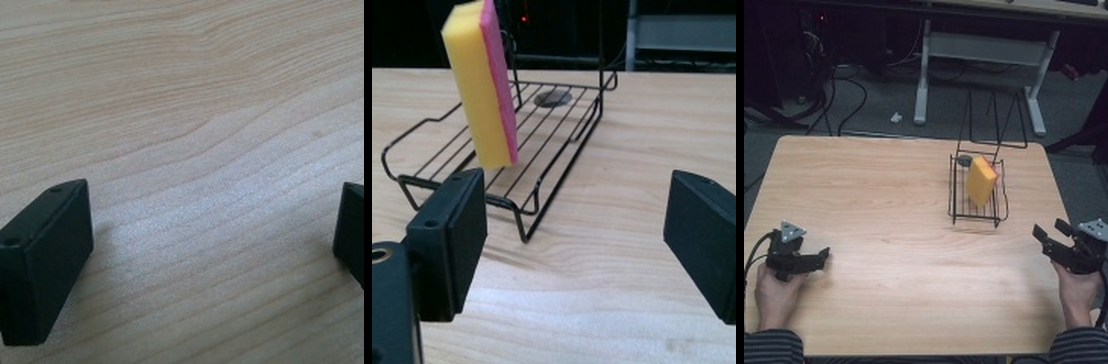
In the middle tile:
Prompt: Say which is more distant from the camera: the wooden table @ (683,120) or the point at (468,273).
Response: The wooden table @ (683,120)

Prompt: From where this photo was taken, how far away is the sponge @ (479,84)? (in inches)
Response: 8.6 in

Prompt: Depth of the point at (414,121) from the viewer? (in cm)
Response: 41.9 cm

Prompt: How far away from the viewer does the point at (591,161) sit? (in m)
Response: 0.316 m

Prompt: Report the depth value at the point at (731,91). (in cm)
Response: 38.5 cm

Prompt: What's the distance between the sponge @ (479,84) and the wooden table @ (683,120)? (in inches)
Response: 9.0 in

